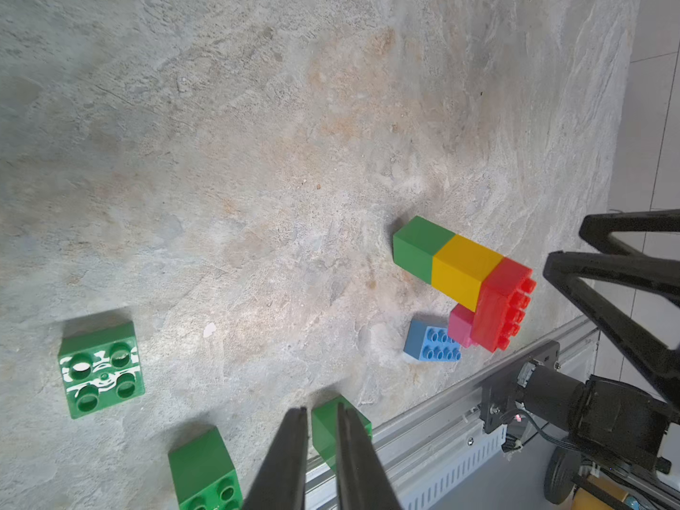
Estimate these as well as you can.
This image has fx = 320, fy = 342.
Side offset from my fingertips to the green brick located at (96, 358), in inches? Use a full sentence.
Seen from the wrist camera, the green brick located at (96, 358) is offset from the fingertips by 4.3 inches left.
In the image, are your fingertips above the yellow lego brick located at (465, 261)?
No.
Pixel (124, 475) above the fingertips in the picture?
No.
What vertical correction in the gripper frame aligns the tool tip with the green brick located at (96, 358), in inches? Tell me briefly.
Shift 1.2 inches down.
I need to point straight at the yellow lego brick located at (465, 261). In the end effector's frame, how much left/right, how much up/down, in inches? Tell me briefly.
It's 4.2 inches right and 1.3 inches down.
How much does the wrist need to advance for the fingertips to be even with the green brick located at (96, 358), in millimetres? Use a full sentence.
For the fingertips to be even with the green brick located at (96, 358), the arm must advance 51 millimetres.
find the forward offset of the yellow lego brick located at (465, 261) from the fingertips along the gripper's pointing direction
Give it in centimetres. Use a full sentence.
The approach depth from the fingertips to the yellow lego brick located at (465, 261) is about 14.3 centimetres.
